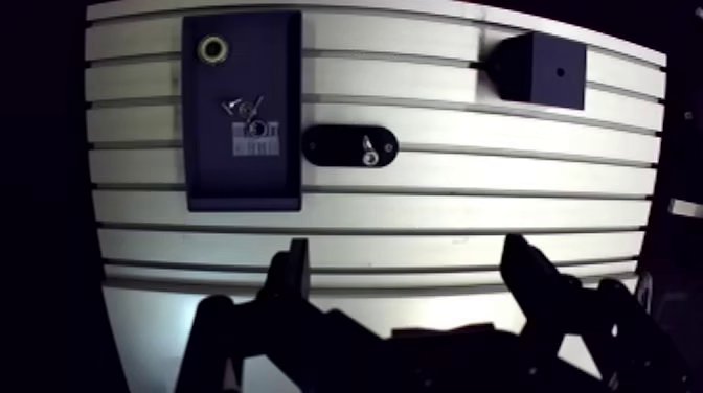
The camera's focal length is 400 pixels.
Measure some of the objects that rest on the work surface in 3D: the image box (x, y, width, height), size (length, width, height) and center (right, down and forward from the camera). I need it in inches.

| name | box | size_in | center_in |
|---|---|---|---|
| black box | [485, 32, 102, 78] | [3.8, 2.9, 2.9] | [8.1, -5.5, 15.9] |
| black oval plate | [302, 124, 97, 44] | [4.0, 1.7, 0.7] | [0.0, -2.2, 17.0] |
| dark blue tray | [182, 11, 119, 200] | [8.3, 5.0, 1.2] | [-4.6, -3.6, 16.0] |

